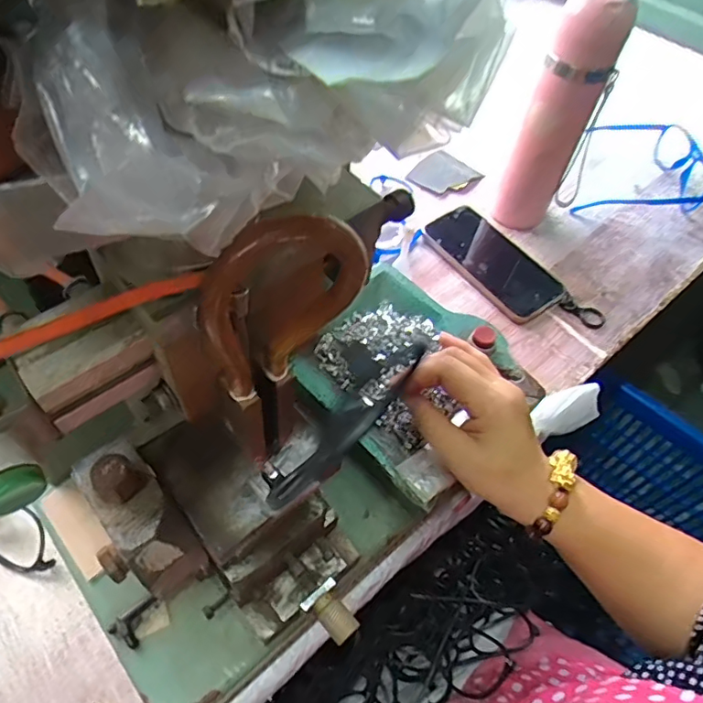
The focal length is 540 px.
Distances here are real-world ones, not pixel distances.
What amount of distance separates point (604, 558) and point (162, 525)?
287 millimetres

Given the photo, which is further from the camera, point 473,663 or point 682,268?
point 682,268

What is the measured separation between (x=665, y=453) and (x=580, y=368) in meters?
0.56

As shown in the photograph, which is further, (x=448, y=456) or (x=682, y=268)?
(x=682, y=268)

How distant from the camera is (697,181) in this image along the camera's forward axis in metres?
0.73

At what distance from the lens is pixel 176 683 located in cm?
33.1

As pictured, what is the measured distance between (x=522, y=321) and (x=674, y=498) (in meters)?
0.69

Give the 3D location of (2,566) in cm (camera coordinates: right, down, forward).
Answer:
(-26.8, 16.5, 39.8)

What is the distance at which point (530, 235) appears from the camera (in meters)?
0.65

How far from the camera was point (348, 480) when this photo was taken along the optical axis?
414 mm

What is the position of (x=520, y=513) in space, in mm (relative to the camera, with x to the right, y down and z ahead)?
(116, 111, 377)

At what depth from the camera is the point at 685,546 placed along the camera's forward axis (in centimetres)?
37.5

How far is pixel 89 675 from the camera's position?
0.36 meters

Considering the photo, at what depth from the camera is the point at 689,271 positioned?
0.64m

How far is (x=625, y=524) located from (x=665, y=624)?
0.06 metres

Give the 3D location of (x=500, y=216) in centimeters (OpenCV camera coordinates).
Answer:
(18.5, -16.9, 68.7)

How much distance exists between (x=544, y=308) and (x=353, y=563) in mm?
355

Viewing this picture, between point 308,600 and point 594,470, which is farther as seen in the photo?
point 594,470

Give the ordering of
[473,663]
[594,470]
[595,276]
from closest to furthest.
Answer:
[473,663] → [595,276] → [594,470]

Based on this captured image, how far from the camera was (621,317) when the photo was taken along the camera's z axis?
59.2cm

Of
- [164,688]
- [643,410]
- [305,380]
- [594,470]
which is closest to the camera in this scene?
[164,688]

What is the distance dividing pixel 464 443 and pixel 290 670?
20.4 cm

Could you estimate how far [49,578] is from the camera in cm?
39.7
